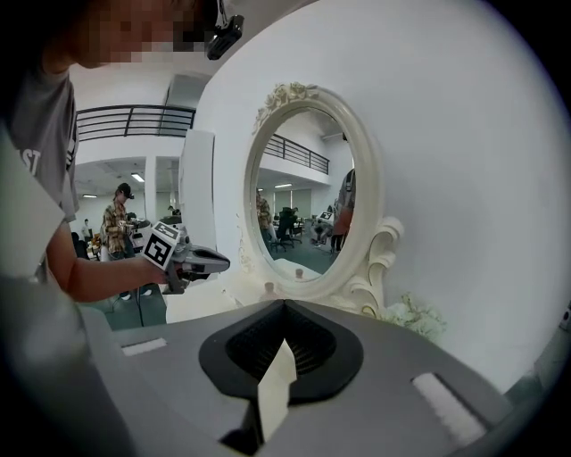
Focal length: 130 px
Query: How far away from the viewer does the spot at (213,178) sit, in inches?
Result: 43.1 in
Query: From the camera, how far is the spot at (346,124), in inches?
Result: 9.0 in
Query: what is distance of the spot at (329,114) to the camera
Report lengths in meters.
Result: 0.255 m
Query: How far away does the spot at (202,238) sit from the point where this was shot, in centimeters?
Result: 114.6 cm
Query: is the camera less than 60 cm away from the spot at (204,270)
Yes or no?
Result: yes
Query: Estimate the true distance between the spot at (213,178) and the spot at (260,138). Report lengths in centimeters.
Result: 84.3 cm
